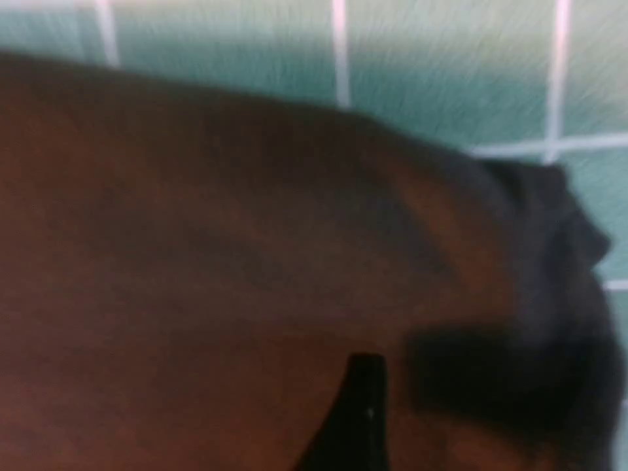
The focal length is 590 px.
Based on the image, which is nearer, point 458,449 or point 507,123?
point 507,123

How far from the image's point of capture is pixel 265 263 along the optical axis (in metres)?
0.150

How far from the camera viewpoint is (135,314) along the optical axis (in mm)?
154

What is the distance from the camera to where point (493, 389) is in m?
0.167

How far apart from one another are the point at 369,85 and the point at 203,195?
0.153 ft

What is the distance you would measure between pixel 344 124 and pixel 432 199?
29 millimetres

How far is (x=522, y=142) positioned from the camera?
0.136 m

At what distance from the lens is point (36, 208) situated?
0.470 feet

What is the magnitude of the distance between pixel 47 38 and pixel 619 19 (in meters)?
0.120

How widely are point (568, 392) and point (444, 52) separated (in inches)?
4.10

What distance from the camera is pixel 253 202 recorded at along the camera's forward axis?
0.143m

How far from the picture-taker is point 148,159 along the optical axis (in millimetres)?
139

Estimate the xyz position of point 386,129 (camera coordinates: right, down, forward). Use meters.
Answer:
(0.017, -0.024, 0.135)

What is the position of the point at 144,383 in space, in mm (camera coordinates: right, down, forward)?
(-45, 40, 162)

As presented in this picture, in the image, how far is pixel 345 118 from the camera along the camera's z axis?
0.441 feet

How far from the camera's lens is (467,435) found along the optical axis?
173mm

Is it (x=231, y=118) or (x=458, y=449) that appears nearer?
(x=231, y=118)

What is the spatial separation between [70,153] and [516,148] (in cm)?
10.2

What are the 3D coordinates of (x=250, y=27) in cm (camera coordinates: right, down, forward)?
(-1.3, -4.3, 12.5)

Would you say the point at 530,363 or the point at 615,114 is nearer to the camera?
the point at 615,114
